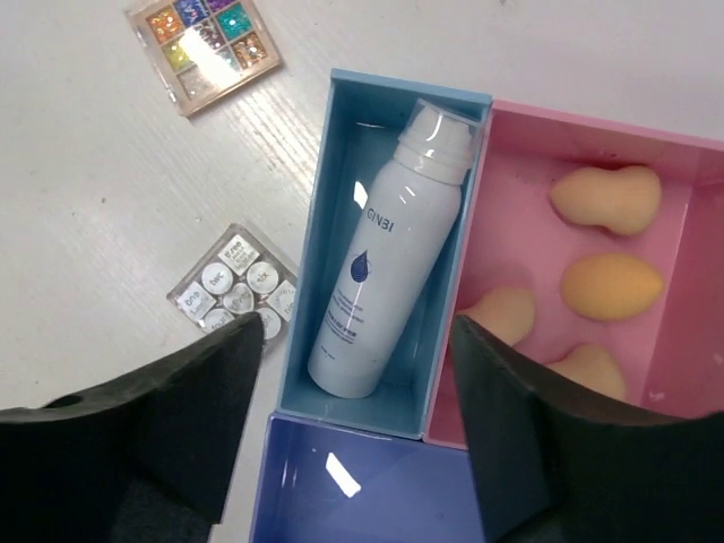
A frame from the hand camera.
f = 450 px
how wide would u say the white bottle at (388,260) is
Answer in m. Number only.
0.042

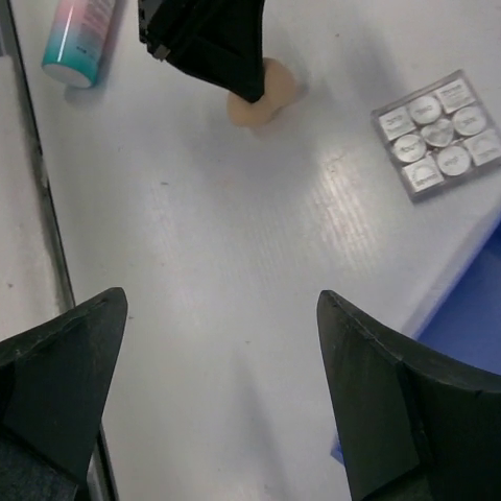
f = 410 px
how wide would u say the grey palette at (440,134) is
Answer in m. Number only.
0.069

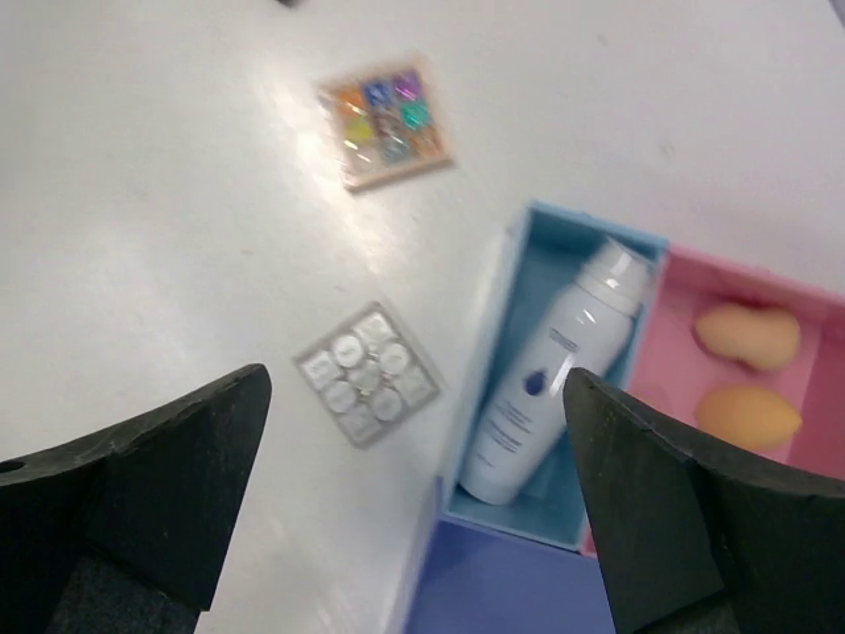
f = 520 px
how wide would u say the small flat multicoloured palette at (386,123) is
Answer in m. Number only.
0.067

